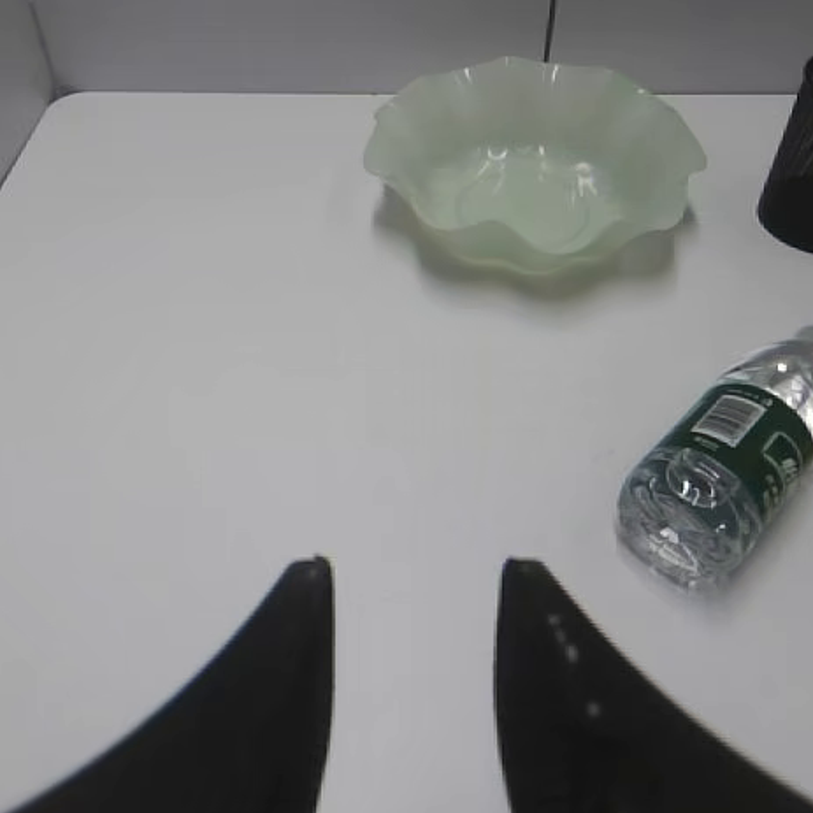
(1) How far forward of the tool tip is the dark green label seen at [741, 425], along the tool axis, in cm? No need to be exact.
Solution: 26
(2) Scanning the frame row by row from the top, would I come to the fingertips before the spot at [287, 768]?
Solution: yes
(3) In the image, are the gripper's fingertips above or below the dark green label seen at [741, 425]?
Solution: below
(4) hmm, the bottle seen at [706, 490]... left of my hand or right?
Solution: right
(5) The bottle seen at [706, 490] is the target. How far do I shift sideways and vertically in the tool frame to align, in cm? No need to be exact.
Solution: right by 13 and down by 10
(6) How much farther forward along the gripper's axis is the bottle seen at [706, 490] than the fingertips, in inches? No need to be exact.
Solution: 9
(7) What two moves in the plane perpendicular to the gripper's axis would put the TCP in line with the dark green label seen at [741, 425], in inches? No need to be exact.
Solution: right by 6 and down by 3
